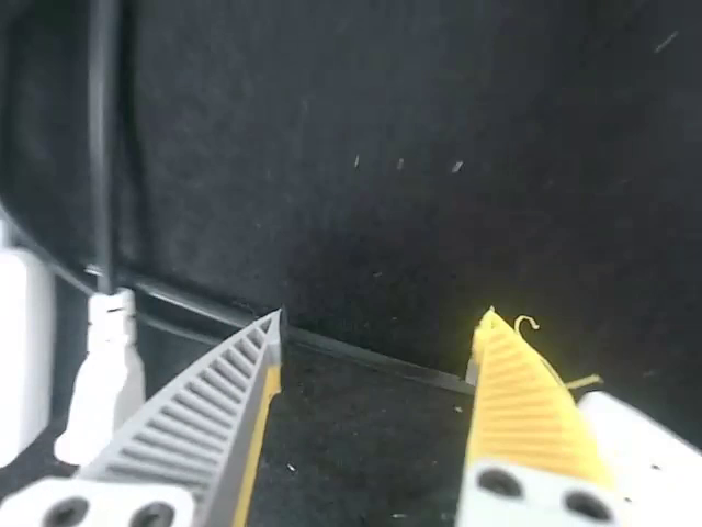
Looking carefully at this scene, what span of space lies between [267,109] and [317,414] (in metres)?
0.09

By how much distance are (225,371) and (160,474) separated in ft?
0.09

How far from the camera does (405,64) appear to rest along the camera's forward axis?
12.3cm

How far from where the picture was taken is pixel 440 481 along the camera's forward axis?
6.00 inches

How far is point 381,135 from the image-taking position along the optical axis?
12.6 centimetres

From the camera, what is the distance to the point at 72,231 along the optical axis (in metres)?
0.12

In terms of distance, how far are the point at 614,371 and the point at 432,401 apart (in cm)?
5.4

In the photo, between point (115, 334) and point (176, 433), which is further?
point (115, 334)

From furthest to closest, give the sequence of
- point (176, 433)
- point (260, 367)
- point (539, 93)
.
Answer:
point (539, 93) → point (260, 367) → point (176, 433)

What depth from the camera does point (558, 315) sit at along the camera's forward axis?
14.1 cm

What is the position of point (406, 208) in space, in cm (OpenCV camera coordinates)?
(1.8, -1.2, 13.1)

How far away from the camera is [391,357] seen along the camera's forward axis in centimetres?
14.1

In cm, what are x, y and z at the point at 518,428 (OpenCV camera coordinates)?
(3.2, 3.0, 8.8)

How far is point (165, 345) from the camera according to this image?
0.14 m

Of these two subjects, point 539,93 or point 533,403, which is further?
point 539,93

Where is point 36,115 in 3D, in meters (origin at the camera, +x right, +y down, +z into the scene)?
(-0.071, -0.033, 0.119)

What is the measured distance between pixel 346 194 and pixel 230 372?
53 mm

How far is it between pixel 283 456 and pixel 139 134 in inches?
3.82

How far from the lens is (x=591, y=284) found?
0.459ft

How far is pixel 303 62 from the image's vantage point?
121 mm

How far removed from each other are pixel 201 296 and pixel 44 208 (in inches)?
1.71

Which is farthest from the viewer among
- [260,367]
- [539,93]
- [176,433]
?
[539,93]

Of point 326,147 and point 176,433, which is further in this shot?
point 326,147
